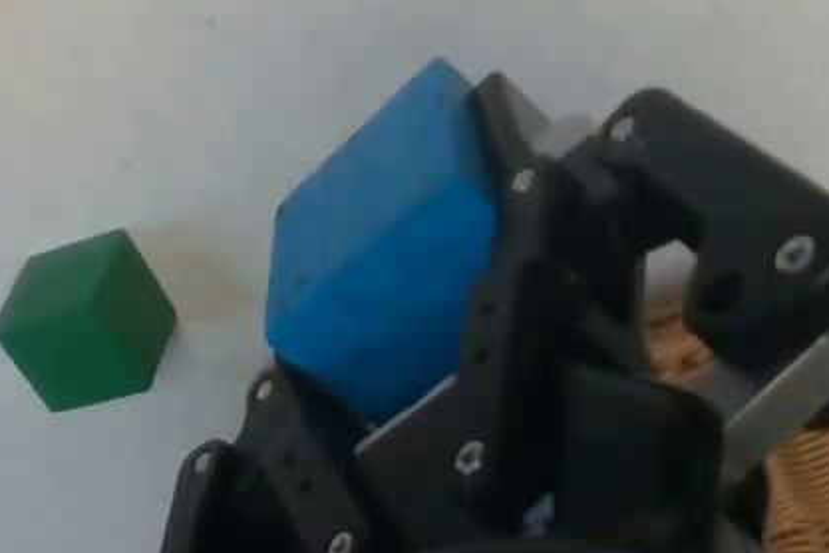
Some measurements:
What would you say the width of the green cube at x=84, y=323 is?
about 7 cm
